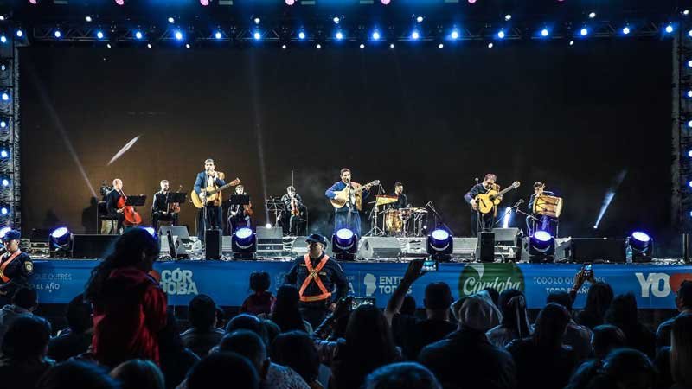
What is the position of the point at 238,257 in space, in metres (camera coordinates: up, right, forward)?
(-1.18, -2.02, 12.70)

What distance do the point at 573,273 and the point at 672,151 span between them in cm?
978

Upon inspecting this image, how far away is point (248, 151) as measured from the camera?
20.7m

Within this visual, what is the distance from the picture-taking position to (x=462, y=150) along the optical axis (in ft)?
66.8

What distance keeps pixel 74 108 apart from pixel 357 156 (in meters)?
8.82

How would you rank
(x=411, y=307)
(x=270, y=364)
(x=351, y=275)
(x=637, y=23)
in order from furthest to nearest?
(x=637, y=23), (x=351, y=275), (x=411, y=307), (x=270, y=364)

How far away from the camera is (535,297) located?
1176 cm

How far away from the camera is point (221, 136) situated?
20750mm

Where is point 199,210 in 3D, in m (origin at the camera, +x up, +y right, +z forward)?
(-0.46, -4.20, 19.36)

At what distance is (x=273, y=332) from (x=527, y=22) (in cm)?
1520

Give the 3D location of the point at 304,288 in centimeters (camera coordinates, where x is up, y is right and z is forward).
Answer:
(-127, -55, 912)

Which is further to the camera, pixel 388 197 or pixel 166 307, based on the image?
pixel 388 197

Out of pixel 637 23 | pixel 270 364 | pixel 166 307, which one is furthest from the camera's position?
pixel 637 23

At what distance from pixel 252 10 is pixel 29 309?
12.7 metres

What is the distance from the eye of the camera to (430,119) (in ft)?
67.2

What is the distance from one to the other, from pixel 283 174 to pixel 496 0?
7.91 metres

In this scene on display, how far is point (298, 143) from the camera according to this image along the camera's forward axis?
20.6m

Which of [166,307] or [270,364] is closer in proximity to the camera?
[270,364]

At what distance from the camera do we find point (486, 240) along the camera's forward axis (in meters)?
12.6

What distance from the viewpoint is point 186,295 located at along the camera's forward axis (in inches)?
468

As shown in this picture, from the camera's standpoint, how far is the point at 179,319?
1202 centimetres

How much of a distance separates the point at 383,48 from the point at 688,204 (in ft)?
31.2
